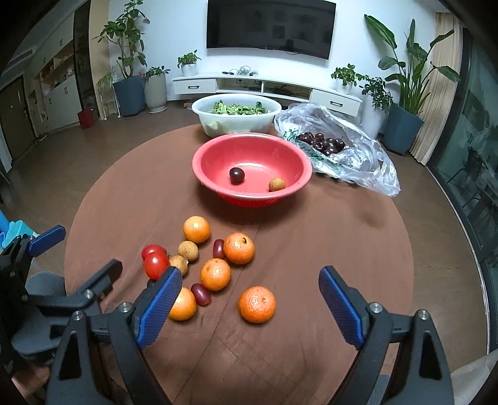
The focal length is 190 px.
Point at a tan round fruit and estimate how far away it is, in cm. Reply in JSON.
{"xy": [187, 249], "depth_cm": 22.4}
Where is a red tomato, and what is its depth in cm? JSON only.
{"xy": [156, 262], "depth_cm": 18.5}
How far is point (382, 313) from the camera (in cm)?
6.3
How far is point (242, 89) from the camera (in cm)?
179.1
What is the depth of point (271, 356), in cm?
16.3
